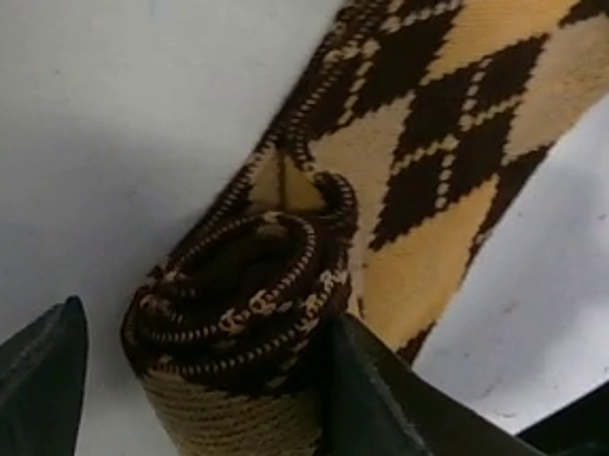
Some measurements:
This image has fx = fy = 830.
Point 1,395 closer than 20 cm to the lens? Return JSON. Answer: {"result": true}
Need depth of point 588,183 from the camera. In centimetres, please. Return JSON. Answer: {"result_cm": 24.2}
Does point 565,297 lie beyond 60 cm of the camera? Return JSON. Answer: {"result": false}
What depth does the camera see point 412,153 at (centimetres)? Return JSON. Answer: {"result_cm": 18.1}
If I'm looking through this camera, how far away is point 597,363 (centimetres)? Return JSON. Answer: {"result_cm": 28.8}
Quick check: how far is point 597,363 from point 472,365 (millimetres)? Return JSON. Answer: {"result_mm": 69}
